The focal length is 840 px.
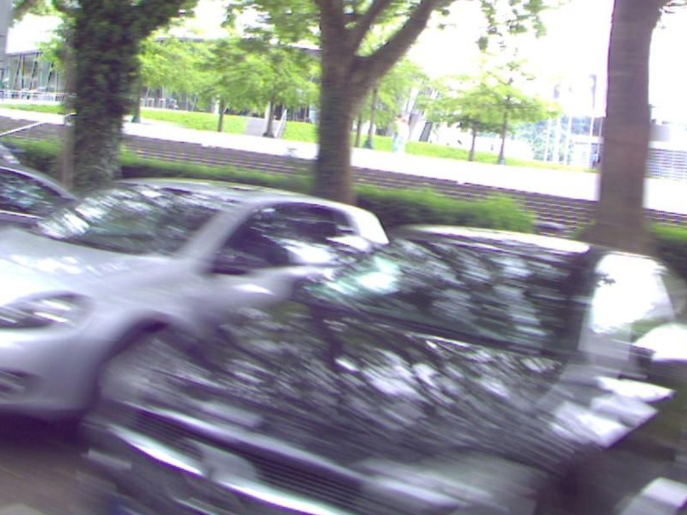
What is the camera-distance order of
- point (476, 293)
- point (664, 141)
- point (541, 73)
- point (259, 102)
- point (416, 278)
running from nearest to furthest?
1. point (476, 293)
2. point (416, 278)
3. point (664, 141)
4. point (541, 73)
5. point (259, 102)

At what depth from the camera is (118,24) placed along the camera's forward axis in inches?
765

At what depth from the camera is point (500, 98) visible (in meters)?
42.7

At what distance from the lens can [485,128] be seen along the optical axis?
53.6 meters

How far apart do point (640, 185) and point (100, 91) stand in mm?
15605

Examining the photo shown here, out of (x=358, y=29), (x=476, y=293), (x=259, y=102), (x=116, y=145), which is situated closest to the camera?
(x=476, y=293)

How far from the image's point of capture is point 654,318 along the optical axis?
4.17 meters

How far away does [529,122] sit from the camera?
4615cm

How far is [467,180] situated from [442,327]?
81.9 feet

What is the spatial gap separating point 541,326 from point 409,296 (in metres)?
0.86

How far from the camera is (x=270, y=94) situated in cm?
4889

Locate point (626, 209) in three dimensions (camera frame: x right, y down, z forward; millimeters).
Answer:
(2253, -368, 6656)

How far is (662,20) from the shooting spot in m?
6.39

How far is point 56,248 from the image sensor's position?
4.98 meters

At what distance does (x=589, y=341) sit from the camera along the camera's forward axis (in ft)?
12.4

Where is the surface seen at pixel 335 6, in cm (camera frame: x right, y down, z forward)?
(-14, -464, 1580)

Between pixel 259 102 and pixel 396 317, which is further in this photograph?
pixel 259 102

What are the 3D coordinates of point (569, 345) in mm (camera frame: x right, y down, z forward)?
(1176, 434, 4410)

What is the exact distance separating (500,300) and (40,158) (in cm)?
1987

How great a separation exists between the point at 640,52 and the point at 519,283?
2.24m

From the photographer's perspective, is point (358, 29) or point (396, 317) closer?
point (396, 317)

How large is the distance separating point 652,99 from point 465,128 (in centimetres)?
4965

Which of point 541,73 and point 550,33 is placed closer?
point 550,33
